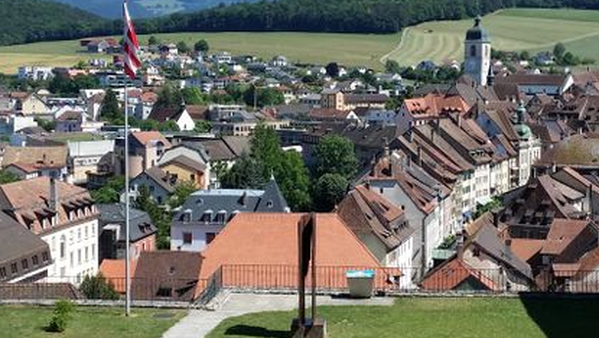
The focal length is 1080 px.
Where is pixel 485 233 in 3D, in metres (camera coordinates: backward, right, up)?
(-64.84, 11.18, -3.84)

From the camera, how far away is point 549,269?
174ft

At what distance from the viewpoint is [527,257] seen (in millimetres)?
64635

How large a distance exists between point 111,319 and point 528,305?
33.4ft

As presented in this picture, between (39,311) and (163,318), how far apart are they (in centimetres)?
289

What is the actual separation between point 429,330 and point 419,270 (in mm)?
49303

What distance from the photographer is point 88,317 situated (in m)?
24.2

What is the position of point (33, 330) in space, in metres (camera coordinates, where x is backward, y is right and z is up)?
(-22.78, -5.54, -3.35)

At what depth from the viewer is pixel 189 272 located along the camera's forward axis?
53.4 m

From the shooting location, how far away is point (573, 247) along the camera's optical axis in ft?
204

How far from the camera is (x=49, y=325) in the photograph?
2272 cm

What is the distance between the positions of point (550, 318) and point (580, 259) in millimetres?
32905

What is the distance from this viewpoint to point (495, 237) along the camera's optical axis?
64.4 meters

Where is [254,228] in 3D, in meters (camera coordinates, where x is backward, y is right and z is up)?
(-45.96, -1.89, -2.53)

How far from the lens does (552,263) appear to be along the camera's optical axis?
58.8 m

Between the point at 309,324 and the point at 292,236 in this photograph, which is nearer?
the point at 309,324

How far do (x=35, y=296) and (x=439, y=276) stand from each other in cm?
1936

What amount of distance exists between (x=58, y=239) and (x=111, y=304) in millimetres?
55688

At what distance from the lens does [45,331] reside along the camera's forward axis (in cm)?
2267

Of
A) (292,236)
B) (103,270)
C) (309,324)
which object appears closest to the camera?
(309,324)

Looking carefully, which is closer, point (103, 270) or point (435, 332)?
point (435, 332)

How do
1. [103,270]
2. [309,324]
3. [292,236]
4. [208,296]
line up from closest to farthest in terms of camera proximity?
[309,324], [208,296], [292,236], [103,270]
